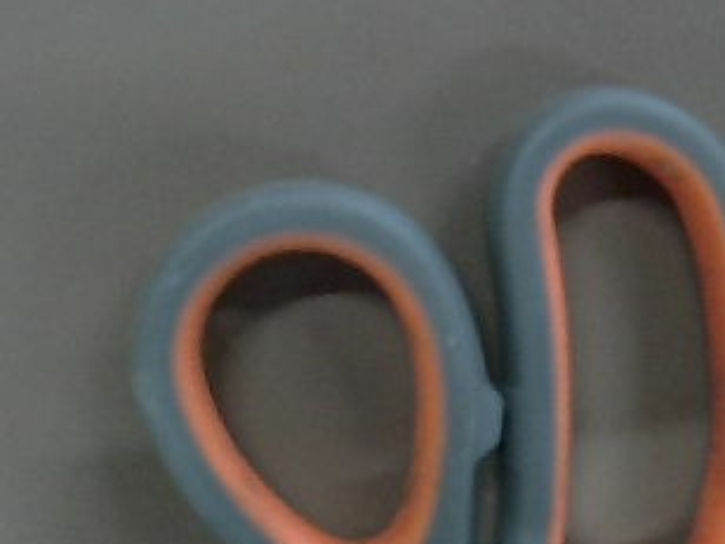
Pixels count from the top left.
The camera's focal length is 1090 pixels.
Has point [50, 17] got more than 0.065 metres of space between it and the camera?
yes
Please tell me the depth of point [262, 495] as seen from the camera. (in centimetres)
13
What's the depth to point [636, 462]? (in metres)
0.14
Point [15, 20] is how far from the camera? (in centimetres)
13
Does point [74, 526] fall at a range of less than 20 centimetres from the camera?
yes
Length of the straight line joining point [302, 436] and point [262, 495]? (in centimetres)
1
